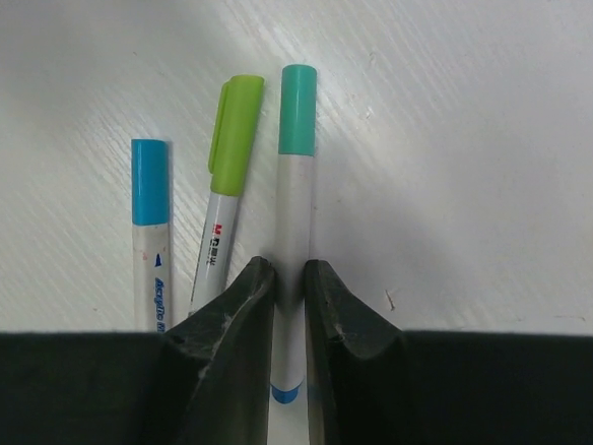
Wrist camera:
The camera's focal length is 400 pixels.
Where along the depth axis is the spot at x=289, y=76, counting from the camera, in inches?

5.3 in

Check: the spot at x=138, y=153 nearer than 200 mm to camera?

yes

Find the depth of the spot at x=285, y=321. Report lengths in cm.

14.4 cm

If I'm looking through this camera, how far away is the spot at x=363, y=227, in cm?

14.9 cm

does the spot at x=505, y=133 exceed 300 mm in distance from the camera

no

